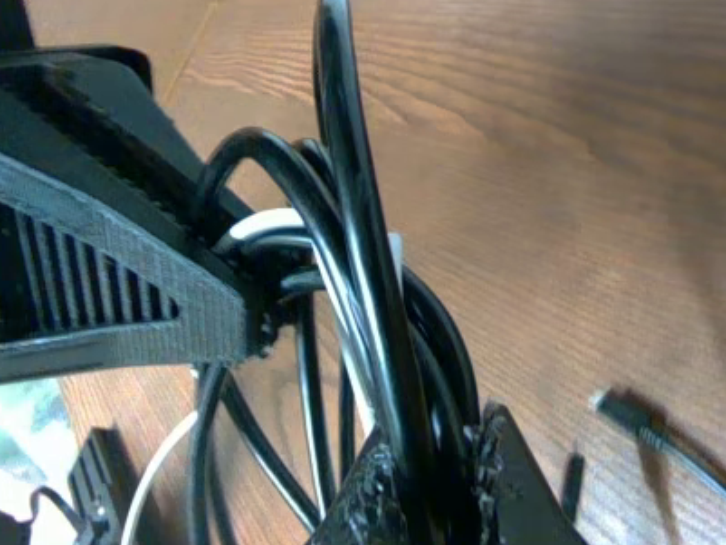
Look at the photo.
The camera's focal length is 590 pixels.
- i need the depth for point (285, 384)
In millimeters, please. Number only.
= 441
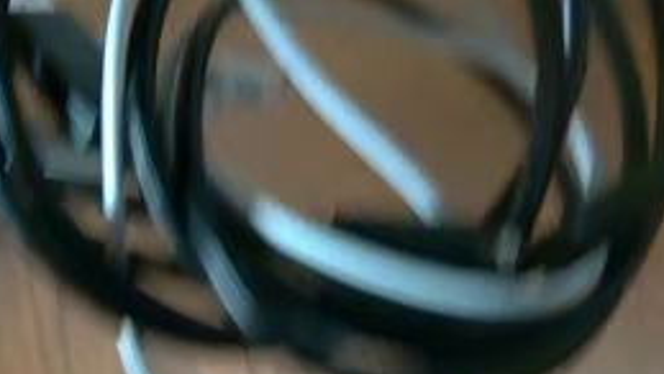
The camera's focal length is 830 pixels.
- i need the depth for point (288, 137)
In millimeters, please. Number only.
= 359
